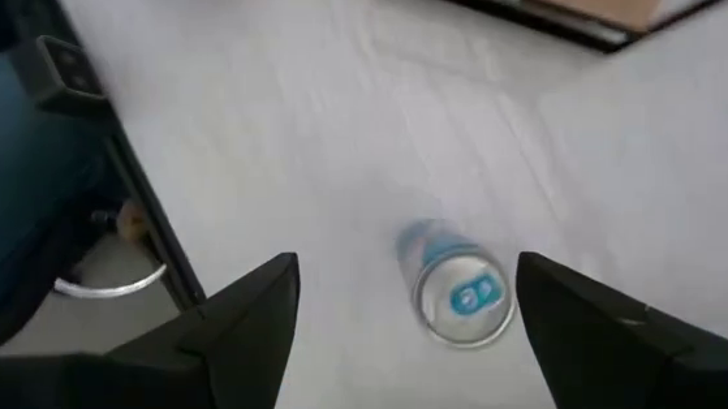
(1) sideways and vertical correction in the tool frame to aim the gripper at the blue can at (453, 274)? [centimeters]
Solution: right by 3.0 cm, down by 5.2 cm
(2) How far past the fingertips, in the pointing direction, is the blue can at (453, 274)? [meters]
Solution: around 0.090 m
